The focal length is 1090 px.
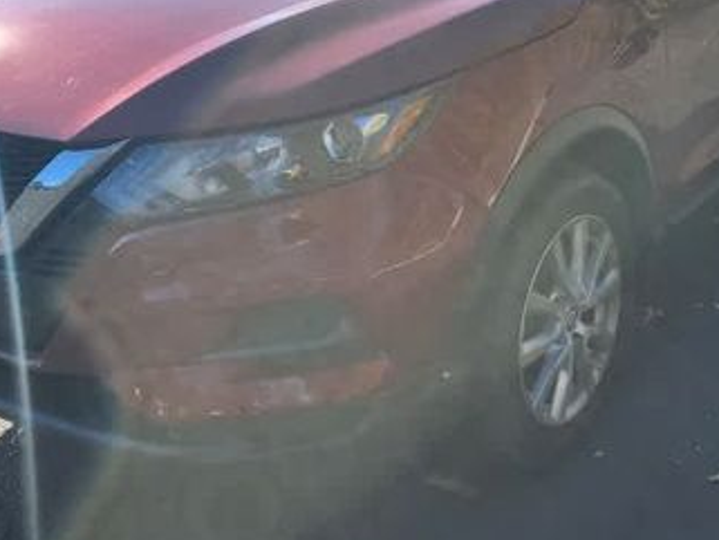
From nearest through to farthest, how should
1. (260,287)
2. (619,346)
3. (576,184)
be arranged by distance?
(260,287) < (576,184) < (619,346)

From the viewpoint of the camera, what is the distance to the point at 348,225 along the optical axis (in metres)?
2.29

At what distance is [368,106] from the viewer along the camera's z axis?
7.69 feet

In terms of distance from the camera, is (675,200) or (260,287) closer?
(260,287)

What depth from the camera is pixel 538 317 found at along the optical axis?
9.54ft

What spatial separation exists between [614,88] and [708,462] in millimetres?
1137

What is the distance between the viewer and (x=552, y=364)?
9.94 ft

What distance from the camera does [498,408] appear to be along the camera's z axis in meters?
2.80

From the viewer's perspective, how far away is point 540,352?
296 centimetres

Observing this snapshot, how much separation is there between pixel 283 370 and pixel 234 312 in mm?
161

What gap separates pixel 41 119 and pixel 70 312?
0.42 m

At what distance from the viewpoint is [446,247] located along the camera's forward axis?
245 cm

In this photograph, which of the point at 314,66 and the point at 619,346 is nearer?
the point at 314,66

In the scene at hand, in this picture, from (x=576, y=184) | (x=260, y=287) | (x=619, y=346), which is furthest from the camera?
(x=619, y=346)

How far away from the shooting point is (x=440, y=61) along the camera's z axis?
2460 millimetres

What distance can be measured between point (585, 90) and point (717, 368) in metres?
1.33

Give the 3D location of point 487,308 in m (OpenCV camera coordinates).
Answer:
(0.31, 0.09, 2.62)

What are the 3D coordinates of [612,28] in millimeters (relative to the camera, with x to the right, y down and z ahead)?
(703, -671, 2933)

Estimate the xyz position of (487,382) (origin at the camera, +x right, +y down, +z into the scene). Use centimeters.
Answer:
(32, 28, 271)

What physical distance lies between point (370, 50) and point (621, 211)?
109 cm

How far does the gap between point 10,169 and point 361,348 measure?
34.0 inches

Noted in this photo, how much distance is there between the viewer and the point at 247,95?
2.30 metres

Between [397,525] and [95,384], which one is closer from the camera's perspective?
[95,384]
